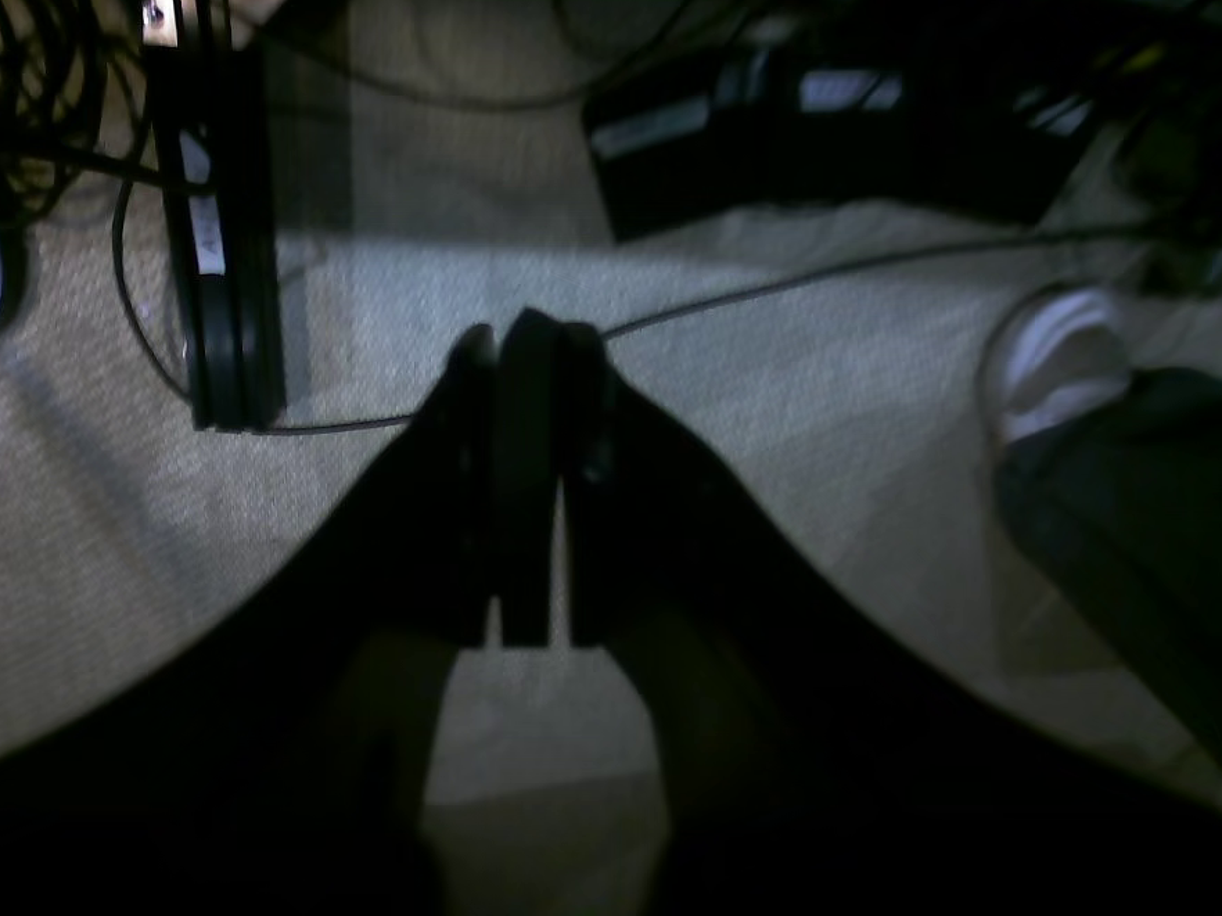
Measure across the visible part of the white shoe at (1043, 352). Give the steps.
Real size ≈ 10.7 cm
Endpoints: (1019, 302), (1075, 416)
Size in the image = √((1075 - 1019)² + (416 - 302)²) = 127 px
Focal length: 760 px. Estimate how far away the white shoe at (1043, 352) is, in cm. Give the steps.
Distance = focal length · real size / size in the image = 760 · 10.7 / 127 = 64.0 cm
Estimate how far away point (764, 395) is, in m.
0.65
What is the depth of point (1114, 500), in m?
0.58
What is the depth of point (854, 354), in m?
0.64
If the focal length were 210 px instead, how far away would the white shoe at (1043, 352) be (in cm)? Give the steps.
Distance = focal length · real size / size in the image = 210 · 10.7 / 127 = 17.7 cm
